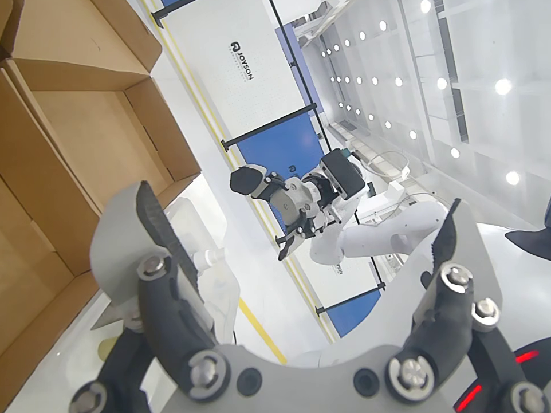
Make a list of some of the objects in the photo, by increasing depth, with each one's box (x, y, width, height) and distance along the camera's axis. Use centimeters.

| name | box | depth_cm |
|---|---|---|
| blue barrier panel | [237, 113, 88, 66] | 361.6 |
| white barrier panel | [294, 241, 83, 67] | 400.1 |
| blue barrier panel | [326, 290, 54, 47] | 404.9 |

